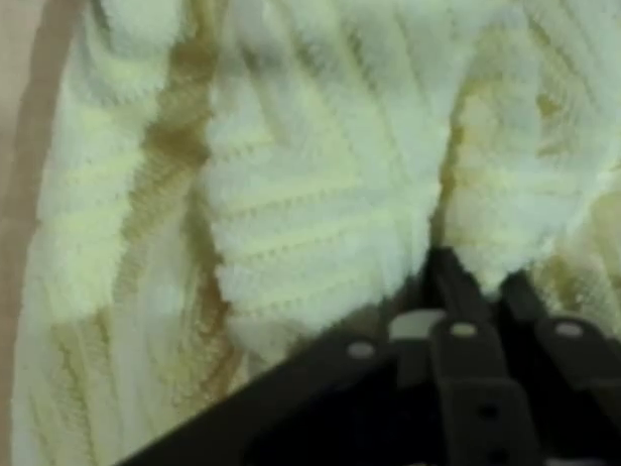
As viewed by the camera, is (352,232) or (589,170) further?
(589,170)

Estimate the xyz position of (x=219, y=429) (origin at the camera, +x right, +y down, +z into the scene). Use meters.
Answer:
(-0.012, 0.027, 0.101)

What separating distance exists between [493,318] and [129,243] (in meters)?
0.087

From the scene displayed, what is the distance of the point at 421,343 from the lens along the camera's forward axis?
13.1cm

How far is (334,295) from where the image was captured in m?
0.159

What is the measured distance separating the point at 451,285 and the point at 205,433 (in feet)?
0.213

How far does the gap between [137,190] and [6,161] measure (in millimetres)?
40

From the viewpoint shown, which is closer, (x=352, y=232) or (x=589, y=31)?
(x=352, y=232)

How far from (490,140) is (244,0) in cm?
6.5

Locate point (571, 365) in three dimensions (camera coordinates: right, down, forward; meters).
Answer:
(0.042, 0.021, 0.116)

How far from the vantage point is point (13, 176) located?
194 millimetres

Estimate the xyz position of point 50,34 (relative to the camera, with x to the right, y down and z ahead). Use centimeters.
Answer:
(-6.5, -5.0, 18.8)

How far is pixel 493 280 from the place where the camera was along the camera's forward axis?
15.4 cm

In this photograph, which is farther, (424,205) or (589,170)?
(589,170)

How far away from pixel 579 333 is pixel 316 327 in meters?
0.055

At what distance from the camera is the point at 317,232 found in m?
0.159

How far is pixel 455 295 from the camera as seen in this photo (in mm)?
143

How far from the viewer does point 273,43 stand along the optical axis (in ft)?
0.531

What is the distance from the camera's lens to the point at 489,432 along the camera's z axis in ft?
0.304

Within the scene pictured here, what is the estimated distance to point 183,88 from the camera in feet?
0.569

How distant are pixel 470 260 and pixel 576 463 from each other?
64 millimetres
